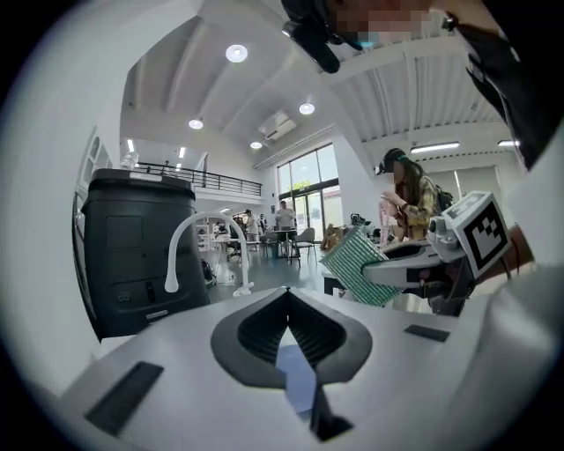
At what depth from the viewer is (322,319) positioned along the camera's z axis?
2.52 inches

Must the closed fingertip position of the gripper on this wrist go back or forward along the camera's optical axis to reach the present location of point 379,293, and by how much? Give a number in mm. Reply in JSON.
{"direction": "forward", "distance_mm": 48}

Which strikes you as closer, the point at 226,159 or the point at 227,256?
the point at 227,256

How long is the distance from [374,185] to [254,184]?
5438 millimetres

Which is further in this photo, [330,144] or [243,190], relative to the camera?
[243,190]

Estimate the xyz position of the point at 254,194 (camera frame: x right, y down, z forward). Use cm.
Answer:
(-160.1, -154.1, 676.0)

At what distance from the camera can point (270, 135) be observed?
4.801 m

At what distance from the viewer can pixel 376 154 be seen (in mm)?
2777

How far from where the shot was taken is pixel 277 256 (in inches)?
140.36

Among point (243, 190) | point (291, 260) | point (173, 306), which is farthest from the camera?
point (243, 190)

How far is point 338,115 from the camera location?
1653 mm

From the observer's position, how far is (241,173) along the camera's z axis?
609.3 cm

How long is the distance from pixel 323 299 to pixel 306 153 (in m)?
6.220

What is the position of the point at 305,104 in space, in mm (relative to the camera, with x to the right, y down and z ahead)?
(636, -3719, 3286)

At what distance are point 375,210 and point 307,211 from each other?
8.757 feet

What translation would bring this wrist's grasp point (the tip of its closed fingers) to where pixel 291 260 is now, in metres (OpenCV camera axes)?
(0.138, 0.788, 2.858)

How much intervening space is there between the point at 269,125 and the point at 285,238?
4430mm

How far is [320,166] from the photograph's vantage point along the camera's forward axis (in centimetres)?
504.3

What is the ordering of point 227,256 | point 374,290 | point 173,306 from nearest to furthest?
point 374,290 < point 173,306 < point 227,256

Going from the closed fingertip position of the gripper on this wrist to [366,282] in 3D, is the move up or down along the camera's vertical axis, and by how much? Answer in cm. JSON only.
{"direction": "down", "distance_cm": 3.3}

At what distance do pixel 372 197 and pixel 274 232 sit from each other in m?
3.217

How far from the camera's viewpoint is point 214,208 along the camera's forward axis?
5509 mm

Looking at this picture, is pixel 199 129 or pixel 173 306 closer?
pixel 173 306

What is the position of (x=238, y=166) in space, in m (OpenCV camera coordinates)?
(-2.249, -2.794, 5.945)

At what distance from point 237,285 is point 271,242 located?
1.892m

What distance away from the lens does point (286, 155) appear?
18.701 ft

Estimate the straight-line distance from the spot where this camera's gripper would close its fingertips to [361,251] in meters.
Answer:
0.119
